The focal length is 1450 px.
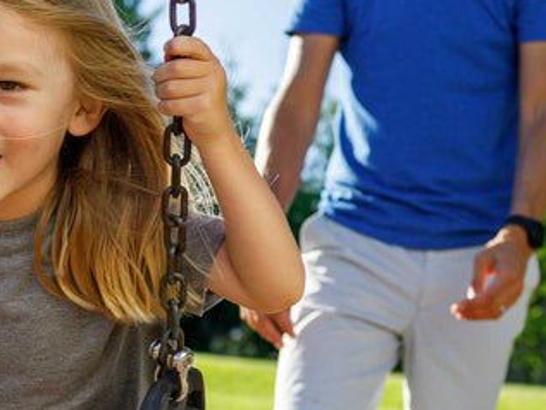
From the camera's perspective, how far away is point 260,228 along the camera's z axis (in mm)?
2312

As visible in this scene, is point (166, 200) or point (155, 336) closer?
point (166, 200)

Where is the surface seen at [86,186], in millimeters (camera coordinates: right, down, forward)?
(-318, -32, 2501)

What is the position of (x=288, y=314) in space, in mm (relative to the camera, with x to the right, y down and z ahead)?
(40, 273, 3652)

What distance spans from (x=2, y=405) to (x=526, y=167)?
1548 mm

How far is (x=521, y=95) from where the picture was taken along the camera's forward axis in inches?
144

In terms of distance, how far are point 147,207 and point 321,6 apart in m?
1.44

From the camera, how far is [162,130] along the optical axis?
102 inches

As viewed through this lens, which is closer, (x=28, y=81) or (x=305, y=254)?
(x=28, y=81)

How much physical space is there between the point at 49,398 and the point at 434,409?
1447 mm

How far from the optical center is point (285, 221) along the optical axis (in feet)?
7.68

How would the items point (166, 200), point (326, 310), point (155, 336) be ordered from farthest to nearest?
point (326, 310)
point (155, 336)
point (166, 200)

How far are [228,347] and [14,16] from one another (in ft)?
127

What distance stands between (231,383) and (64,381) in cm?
1558

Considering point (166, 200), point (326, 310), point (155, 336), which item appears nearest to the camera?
point (166, 200)

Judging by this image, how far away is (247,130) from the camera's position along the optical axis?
3.27 m

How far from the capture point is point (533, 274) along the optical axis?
12.2 feet

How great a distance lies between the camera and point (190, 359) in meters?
2.27

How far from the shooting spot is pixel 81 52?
2398 millimetres

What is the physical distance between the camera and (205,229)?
244 centimetres

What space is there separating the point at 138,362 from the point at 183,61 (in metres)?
0.69

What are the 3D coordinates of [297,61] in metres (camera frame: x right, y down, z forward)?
(0.06, -0.38, 3.78)

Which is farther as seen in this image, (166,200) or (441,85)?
(441,85)
